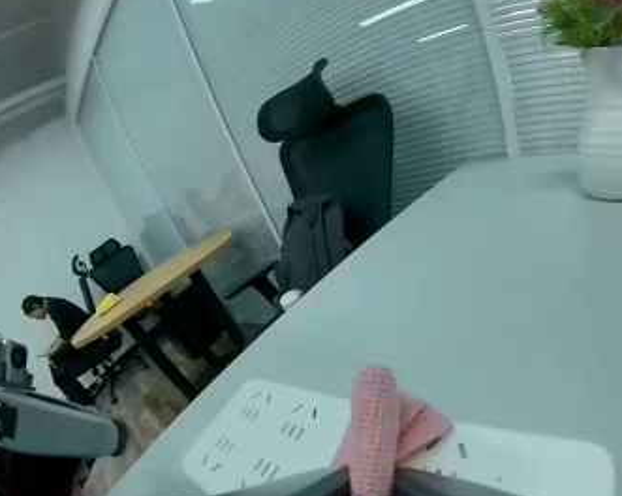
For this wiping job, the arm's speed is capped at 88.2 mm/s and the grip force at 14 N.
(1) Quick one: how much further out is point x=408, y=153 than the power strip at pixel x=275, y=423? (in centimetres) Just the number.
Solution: 75.3
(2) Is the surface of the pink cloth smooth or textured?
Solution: Textured
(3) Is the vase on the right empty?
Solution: No, it holds flowers.
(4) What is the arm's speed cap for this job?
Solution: The arm's speed is capped at 88.2 mm/s.
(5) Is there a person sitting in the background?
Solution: Yes, a person in dark clothes is sitting at the far left.
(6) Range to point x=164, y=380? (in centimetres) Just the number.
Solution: 203.9
